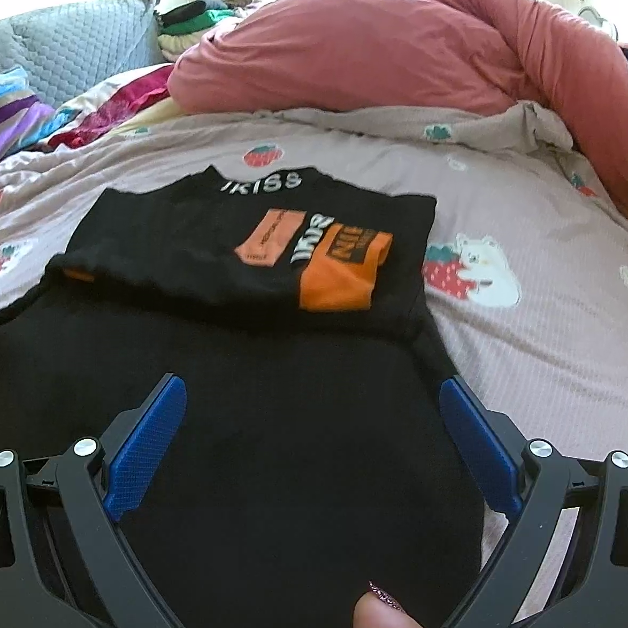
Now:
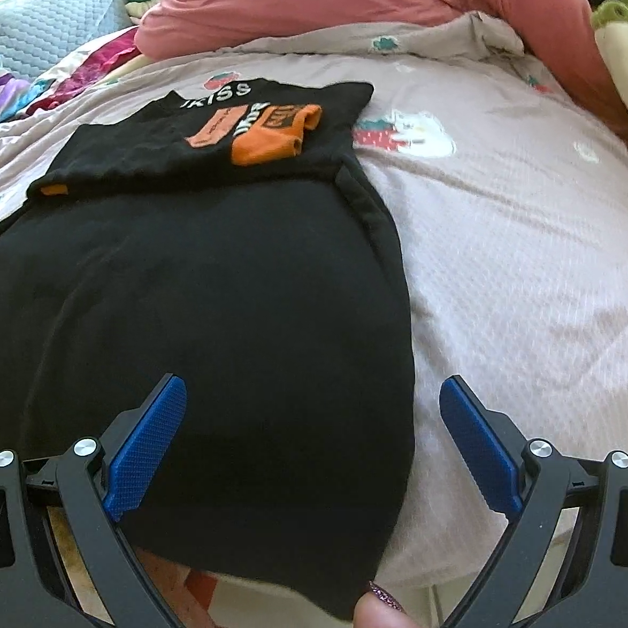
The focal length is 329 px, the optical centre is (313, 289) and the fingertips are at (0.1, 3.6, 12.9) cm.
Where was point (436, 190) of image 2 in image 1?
[507, 358]
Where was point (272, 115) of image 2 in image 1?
[336, 239]
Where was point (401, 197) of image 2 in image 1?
[475, 369]
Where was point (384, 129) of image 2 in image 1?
[450, 262]
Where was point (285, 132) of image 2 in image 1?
[355, 272]
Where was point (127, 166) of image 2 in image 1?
[168, 279]
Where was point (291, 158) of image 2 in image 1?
[364, 311]
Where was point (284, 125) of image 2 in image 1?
[353, 259]
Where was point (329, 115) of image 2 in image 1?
[398, 246]
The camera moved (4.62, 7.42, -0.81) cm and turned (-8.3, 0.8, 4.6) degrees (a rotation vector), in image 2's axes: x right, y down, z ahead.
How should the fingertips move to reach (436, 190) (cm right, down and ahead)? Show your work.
In image 1: (507, 358)
Lens distortion: too large to triangulate
Depth by eye ≈ 20.2 cm
Right of the camera ≈ 8.3 cm
Down from the camera ≈ -6.6 cm
Offset = (right, down, depth) − fingertips = (8.3, -6.6, 20.2) − (0.1, 3.6, 12.9) = (8.2, -10.2, 7.3) cm
Would closing now pinch that exact spot? no
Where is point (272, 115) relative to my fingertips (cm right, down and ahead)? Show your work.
In image 1: (336, 239)
Lens distortion: too large to triangulate
Depth by eye ≈ 25.6 cm
Right of the camera ≈ -3.6 cm
Down from the camera ≈ -15.1 cm
Offset = (right, down, depth) − fingertips = (-3.6, -15.1, 25.6) − (0.1, 3.6, 12.9) = (-3.7, -18.7, 12.7) cm
Would closing now pinch that exact spot? no
